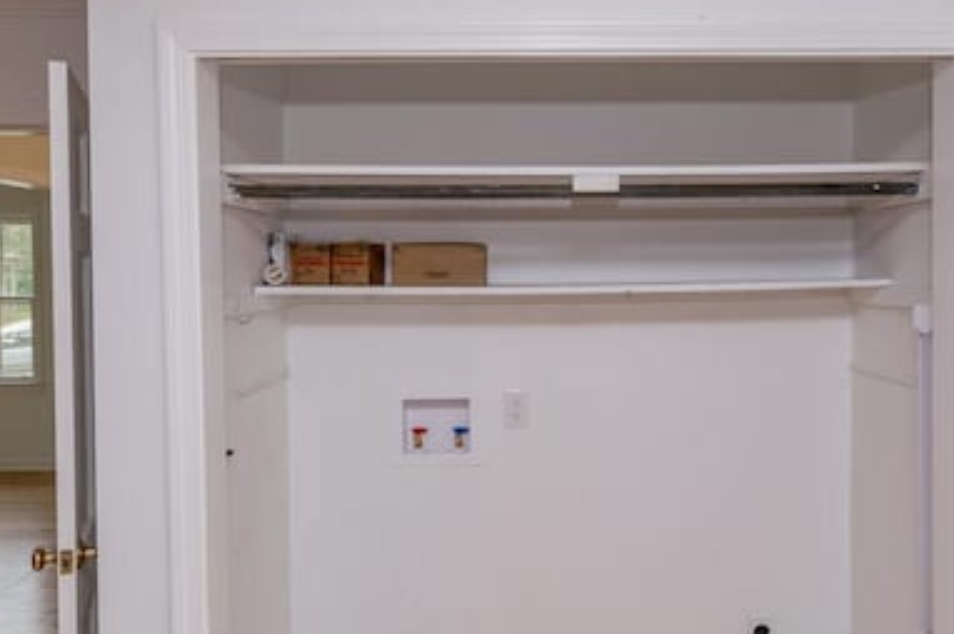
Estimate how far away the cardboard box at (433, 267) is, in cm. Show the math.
Opposite edges: (390, 264), (487, 264)
Real span ≈ 28.6 cm
Span in pixels = 487 - 390 = 97 px
Focal length ≈ 940 px
Distance from the camera = focal length × real span / span in pixels = 940 × 28.6 / 97 = 277.2 cm
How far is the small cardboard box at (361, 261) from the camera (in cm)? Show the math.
Opposite edges: (330, 264), (386, 264)
Real span ≈ 16.2 cm
Span in pixels = 386 - 330 = 56 px
Distance from the camera = focal length × real span / span in pixels = 940 × 16.2 / 56 = 271.9 cm
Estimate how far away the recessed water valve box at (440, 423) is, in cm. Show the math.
Opposite edges: (401, 426), (472, 426)
Real span ≈ 22.8 cm
Span in pixels = 472 - 401 = 71 px
Distance from the camera = focal length × real span / span in pixels = 940 × 22.8 / 71 = 301.9 cm
